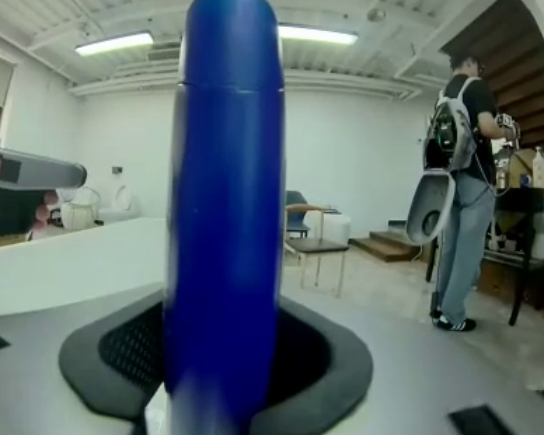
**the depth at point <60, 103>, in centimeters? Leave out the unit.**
213.8

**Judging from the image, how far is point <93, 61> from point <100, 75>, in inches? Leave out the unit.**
19.4

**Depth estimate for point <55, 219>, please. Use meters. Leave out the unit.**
2.525

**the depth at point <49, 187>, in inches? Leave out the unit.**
4.3

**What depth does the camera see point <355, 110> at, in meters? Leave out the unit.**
3.336

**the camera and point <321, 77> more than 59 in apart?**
Yes.

